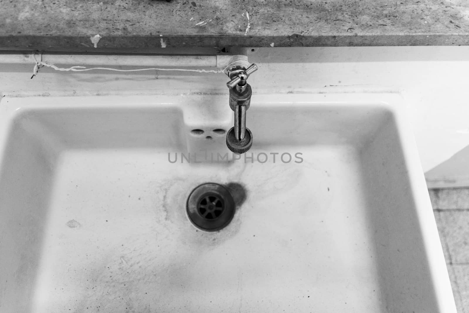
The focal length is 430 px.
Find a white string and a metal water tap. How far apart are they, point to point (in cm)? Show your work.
White string: pixel (84, 68), depth ≈ 66.2 cm
Metal water tap: pixel (239, 109), depth ≈ 61.2 cm
Offset in the image plane ≈ 24.7 cm
Depth offset = 66.2 - 61.2 = 5.0 cm
Straight-line distance = √(offset in the image plane² + depth offset²) = √(24.7² + 5.0²) = 25.2 cm
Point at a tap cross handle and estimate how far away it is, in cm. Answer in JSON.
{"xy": [242, 76], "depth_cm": 57.9}
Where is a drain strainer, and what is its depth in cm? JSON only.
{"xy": [210, 207], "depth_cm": 78.0}
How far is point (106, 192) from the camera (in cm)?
77.0
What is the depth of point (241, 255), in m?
0.74
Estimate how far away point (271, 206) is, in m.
0.78
